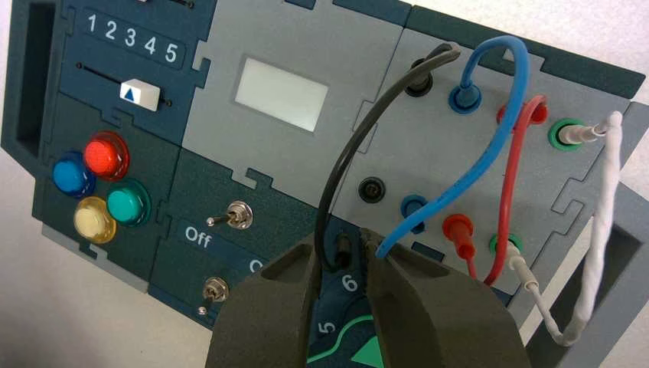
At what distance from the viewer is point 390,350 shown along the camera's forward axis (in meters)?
0.104

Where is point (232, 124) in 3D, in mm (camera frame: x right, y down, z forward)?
(-49, -34, 182)

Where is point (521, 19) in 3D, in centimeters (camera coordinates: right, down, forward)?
(9.5, -7.9, 15.2)

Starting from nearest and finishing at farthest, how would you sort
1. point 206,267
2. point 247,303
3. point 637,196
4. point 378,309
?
point 247,303
point 378,309
point 637,196
point 206,267

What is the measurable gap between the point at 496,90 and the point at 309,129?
0.089 meters

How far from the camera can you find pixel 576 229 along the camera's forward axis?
14.5cm

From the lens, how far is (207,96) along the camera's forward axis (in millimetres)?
183

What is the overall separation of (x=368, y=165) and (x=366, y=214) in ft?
0.083

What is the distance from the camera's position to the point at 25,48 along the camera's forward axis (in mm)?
214

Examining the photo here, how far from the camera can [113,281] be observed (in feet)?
1.141

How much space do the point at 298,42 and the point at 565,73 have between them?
120 mm

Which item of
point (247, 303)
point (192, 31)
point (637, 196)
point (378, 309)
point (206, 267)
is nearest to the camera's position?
point (247, 303)

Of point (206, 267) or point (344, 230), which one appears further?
point (206, 267)

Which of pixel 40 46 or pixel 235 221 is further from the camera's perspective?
pixel 40 46

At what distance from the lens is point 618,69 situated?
13.1 centimetres

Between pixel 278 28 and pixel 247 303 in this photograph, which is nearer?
pixel 247 303

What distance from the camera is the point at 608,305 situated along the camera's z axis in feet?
0.482

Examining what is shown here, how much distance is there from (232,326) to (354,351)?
11.4 cm

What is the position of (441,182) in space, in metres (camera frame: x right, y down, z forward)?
(0.059, -0.001, 0.157)

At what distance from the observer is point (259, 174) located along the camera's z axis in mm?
183

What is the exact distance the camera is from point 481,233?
6.17 inches

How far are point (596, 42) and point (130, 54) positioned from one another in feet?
0.796
